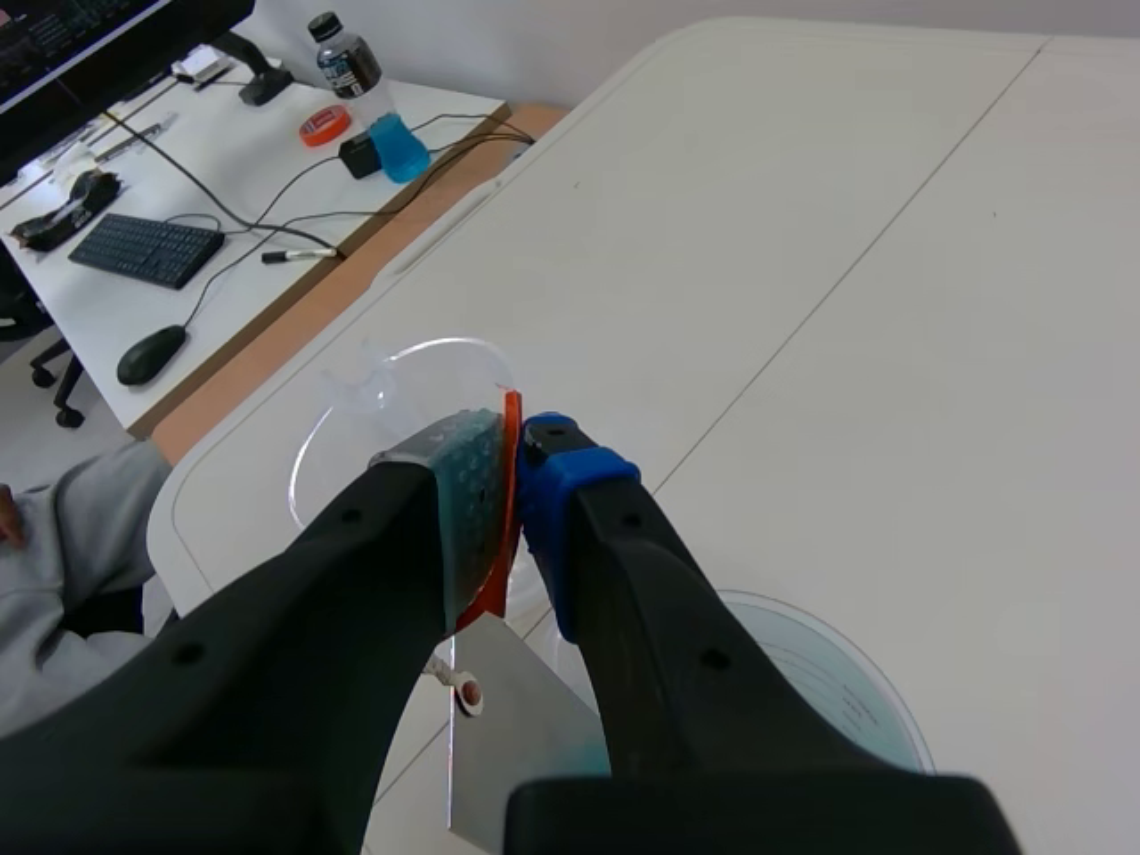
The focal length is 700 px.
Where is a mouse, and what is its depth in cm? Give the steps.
Position in the image: (148, 357)
Opposite edges: (122, 383), (178, 327)
Size in the image = sqrt((178 - 122)^2 + (383 - 327)^2) = 79 px
True size: about 10.4 cm
Depth = focal length * true size / size in the image = 700 * 10.4 / 79 = 92.2 cm
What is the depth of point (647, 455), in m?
0.320
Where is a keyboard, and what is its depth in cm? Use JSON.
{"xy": [148, 250], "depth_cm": 114.7}
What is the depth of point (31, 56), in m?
1.071
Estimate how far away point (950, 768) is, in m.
0.212
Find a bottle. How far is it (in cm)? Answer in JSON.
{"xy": [346, 61], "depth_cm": 87.5}
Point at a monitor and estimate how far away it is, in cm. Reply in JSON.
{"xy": [73, 54], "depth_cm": 109.9}
